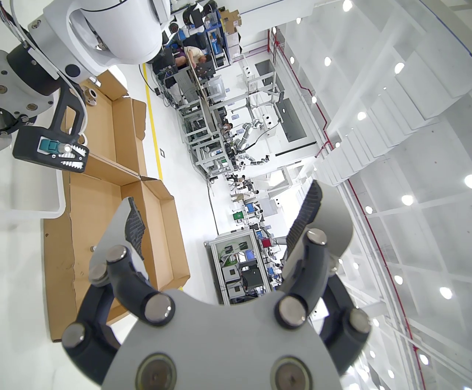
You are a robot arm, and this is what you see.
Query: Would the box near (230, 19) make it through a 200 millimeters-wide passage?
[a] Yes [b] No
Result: [b]
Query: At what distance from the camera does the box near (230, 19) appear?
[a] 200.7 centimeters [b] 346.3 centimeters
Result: [b]
